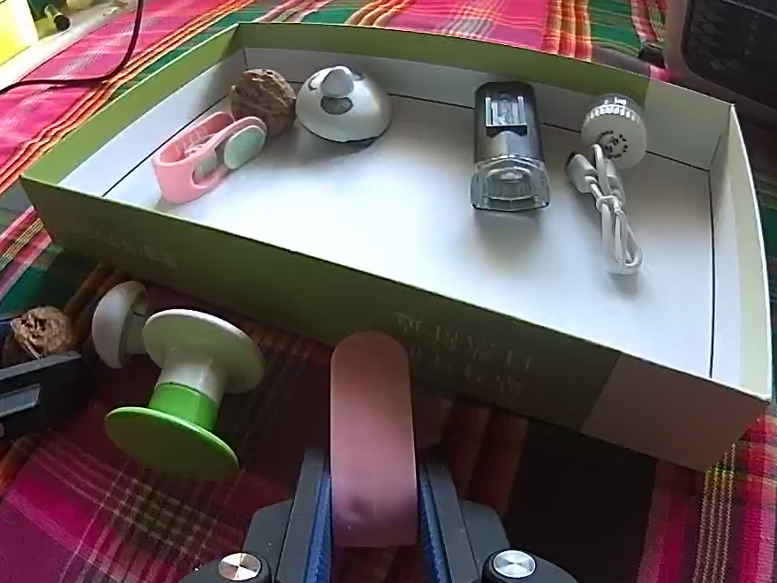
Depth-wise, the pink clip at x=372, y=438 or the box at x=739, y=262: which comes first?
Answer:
the pink clip
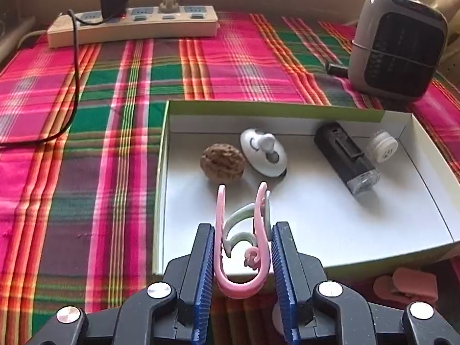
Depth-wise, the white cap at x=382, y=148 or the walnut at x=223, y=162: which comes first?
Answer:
the walnut
